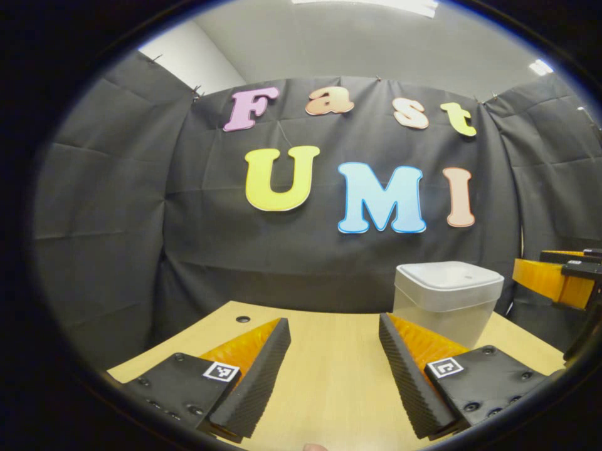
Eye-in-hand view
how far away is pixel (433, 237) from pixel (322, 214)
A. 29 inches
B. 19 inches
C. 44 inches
B. 19 inches

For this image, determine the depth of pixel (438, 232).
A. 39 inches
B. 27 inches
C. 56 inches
B. 27 inches

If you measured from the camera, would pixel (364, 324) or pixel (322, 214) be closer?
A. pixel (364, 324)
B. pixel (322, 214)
A. pixel (364, 324)

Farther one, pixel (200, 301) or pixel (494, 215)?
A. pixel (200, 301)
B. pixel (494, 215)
A. pixel (200, 301)

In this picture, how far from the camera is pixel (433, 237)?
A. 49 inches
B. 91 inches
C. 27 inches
C. 27 inches

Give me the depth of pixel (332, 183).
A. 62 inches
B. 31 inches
B. 31 inches

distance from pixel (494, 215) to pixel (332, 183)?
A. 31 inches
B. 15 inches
A. 31 inches

